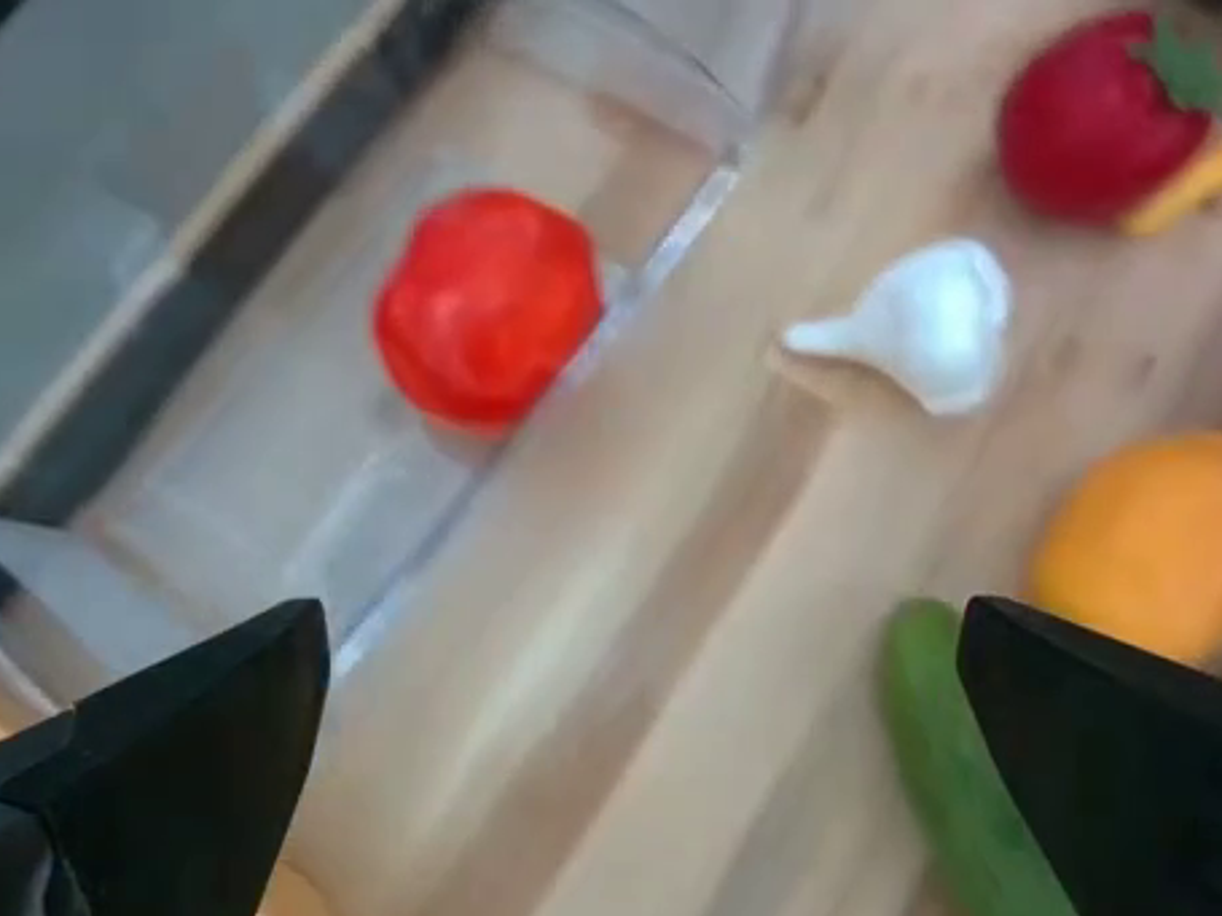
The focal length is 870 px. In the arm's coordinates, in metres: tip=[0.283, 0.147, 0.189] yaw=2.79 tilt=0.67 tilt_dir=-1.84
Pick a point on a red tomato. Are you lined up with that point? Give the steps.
Red tomato: pixel (487, 299)
Going straight down, the gripper lands at: (635, 731)
Offset right in the picture ≈ -0.043 m
Offset up in the picture ≈ 0.127 m
Picture right, in the arm's axes = (cos(yaw), sin(yaw)) = (cos(2.79), sin(2.79)) = (-0.939, 0.344)
Picture up, in the arm's axes = (-sin(yaw), cos(yaw)) = (-0.344, -0.939)
Move = offset right · picture right + offset up · picture up = -0.043 · (-0.939, 0.344) + 0.127 · (-0.344, -0.939) = (-0.003, -0.134) m
Goal = tip + move = (0.283, 0.147) + (-0.003, -0.134) = (0.280, 0.013) m
Distance to move = √((-0.003)² + (-0.134)²) = 0.134 m
Lined up (within 0.02 m)? 0.134 ≥ 0.02, so no
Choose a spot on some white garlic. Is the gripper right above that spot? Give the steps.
White garlic: pixel (922, 326)
Going straight down, the gripper lands at: (635, 731)
Offset right in the picture ≈ 0.094 m
Offset up in the picture ≈ 0.121 m
Picture right, in the arm's axes = (cos(yaw), sin(yaw)) = (cos(2.79), sin(2.79)) = (-0.939, 0.344)
Picture up, in the arm's axes = (-sin(yaw), cos(yaw)) = (-0.344, -0.939)
Move = offset right · picture right + offset up · picture up = 0.094 · (-0.939, 0.344) + 0.121 · (-0.344, -0.939) = (-0.130, -0.081) m
Goal = tip + move = (0.283, 0.147) + (-0.130, -0.081) = (0.153, 0.066) m
Distance to move = √((-0.130)² + (-0.081)²) = 0.153 m
Lined up (within 0.02 m)? 0.153 ≥ 0.02, so no
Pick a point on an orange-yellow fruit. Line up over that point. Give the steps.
Orange-yellow fruit: pixel (1161, 535)
Going straight down, the gripper lands at: (635, 731)
Offset right in the picture ≈ 0.153 m
Offset up in the picture ≈ 0.051 m
Picture right, in the arm's axes = (cos(yaw), sin(yaw)) = (cos(2.79), sin(2.79)) = (-0.939, 0.344)
Picture up, in the arm's axes = (-sin(yaw), cos(yaw)) = (-0.344, -0.939)
Move = offset right · picture right + offset up · picture up = 0.153 · (-0.939, 0.344) + 0.051 · (-0.344, -0.939) = (-0.161, 0.005) m
Goal = tip + move = (0.283, 0.147) + (-0.161, 0.005) = (0.122, 0.152) m
Distance to move = √((-0.161)² + 0.005²) = 0.161 m
Lined up already (within 0.02 m)? 0.161 ≥ 0.02, so no
